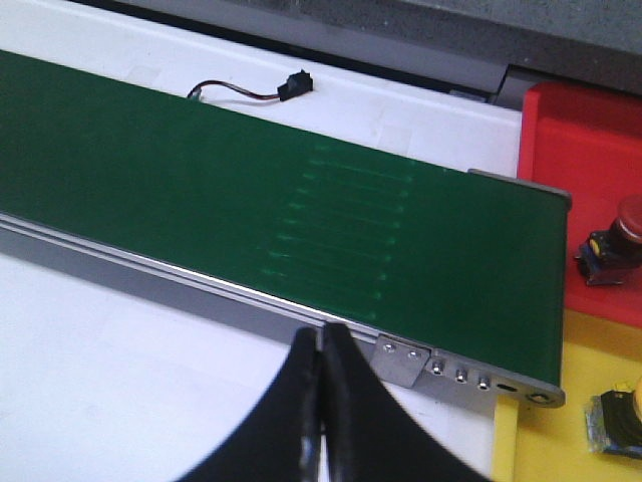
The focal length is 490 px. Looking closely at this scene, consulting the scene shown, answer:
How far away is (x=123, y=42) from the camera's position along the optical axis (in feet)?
1.855

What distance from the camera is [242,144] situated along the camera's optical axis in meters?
0.390

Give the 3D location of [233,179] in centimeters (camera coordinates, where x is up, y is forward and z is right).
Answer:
(3.8, 37.0, -6.3)

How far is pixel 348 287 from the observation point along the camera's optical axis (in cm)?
32.3

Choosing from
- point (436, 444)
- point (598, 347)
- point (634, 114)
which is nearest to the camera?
point (436, 444)

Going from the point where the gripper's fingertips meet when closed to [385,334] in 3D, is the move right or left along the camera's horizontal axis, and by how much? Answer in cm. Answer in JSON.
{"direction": "right", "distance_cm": 3.9}

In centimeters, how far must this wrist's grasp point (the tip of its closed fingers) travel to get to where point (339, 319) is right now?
19.7

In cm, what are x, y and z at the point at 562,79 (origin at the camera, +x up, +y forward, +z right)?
(14.7, 49.2, 24.1)

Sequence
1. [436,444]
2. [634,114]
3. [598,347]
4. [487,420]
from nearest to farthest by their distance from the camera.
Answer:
[436,444] → [487,420] → [598,347] → [634,114]

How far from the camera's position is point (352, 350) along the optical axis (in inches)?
3.86

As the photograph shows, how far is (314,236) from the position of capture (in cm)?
34.4

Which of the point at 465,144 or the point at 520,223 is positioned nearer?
the point at 520,223

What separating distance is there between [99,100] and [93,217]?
4.72 inches

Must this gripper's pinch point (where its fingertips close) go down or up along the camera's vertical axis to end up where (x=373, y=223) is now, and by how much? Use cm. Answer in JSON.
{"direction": "up", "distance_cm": 3.6}

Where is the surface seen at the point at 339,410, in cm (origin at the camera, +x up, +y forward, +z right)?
(-2.9, 8.0, 0.4)

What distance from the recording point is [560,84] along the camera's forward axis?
0.490m

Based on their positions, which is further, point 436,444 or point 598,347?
point 598,347

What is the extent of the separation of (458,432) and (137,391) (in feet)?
0.735

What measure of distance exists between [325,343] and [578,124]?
499 mm

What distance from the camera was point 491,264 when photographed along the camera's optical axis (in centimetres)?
33.6

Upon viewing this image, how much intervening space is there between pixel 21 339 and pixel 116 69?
1.011 ft

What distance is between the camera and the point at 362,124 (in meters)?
0.505

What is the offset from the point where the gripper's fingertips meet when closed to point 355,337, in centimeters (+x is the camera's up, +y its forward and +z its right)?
(-3.8, 20.1, 2.2)

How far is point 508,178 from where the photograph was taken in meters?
0.378

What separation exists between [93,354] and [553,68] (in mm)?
467

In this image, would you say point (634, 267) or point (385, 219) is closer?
point (385, 219)

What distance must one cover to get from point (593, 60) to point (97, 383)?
0.491 metres
